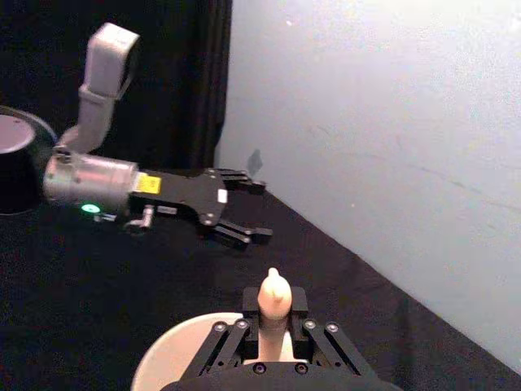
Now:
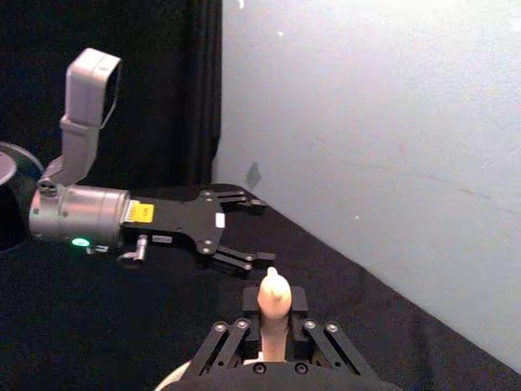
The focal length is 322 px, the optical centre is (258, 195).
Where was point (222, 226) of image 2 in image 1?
[224, 201]
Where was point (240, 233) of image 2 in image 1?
[239, 216]
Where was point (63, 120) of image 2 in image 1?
[82, 90]
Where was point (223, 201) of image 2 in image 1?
[226, 179]
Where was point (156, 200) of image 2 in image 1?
[163, 174]
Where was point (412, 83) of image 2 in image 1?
[412, 78]
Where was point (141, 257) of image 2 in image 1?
[146, 224]
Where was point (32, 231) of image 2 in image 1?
[45, 195]
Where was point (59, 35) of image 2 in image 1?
[72, 14]
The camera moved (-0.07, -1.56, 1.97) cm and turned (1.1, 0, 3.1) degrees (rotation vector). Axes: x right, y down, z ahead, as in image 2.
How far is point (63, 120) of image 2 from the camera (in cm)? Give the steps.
Same point in image 1: (82, 90)
Lens distortion: small
Corrected for the turn = (82, 90) rotated by (-1.1, 0, -3.1) degrees = (78, 106)
Shift in x = 78 - 63 = 15 px
Pixels from centre = 78 - 258 = -180 px
Depth = (focal length × move right - pixels from centre × move ahead) / shift = (322 × (-0.07) - (-180) × 1.97) / 15 = (-22.54 - (-354.6)) / 15 = 332.06 / 15 = 22.1 cm
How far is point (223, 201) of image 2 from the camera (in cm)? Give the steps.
Same point in image 1: (226, 179)
Lens distortion: small
Corrected for the turn = (226, 179) rotated by (-1.1, 0, -3.1) degrees = (225, 187)
Shift in y = 187 - 201 = -14 px
Pixels from centre = 187 - 195 = -8 px
Depth = (focal length × move down - pixels from centre × move ahead) / shift = (322 × (-1.56) - (-8) × 1.97) / (-14) = (-502.32 - (-15.76)) / (-14) = -486.56 / (-14) = 34.8 cm
